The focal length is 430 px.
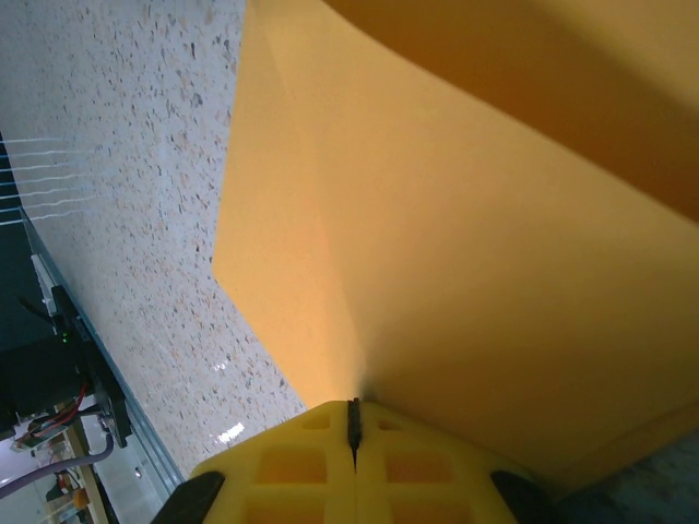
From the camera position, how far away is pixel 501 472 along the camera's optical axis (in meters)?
0.062

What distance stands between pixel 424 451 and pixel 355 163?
5.0cm

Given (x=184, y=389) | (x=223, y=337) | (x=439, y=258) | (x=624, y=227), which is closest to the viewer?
(x=624, y=227)

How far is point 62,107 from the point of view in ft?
0.766

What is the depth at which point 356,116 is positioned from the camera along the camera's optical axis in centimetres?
7.2

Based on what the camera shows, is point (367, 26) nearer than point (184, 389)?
Yes

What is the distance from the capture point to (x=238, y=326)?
0.132 metres

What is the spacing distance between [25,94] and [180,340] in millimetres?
261

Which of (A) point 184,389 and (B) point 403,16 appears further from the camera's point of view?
(A) point 184,389

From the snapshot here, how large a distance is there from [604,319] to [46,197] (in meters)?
0.447

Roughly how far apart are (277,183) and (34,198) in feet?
1.534

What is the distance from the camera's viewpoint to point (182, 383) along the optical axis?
200 mm

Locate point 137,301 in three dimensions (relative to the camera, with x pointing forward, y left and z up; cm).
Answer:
(22.3, 11.2, -1.9)

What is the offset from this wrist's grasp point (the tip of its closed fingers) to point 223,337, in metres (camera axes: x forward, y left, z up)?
(0.051, 0.045, 0.010)

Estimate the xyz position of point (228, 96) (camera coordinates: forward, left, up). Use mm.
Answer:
(101, 29, 40)

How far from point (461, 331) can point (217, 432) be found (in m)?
0.147

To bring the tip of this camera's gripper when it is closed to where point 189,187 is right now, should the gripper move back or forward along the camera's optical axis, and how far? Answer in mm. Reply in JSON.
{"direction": "forward", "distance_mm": 39}

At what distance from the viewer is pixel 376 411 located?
83mm

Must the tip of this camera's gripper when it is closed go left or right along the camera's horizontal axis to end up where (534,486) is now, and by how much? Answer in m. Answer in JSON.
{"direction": "right", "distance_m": 0.024}

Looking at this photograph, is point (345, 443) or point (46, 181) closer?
point (345, 443)

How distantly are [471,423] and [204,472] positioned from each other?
0.043 meters

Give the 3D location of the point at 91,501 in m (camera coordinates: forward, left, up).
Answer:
(1.275, 0.784, -0.710)

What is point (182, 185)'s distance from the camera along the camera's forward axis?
0.445 feet

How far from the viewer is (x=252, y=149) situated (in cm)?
9.9

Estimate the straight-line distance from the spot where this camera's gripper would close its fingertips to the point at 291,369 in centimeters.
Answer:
2.8

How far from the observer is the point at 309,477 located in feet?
0.231

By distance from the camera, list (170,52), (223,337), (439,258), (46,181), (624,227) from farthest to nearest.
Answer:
(46,181) > (223,337) > (170,52) > (439,258) > (624,227)
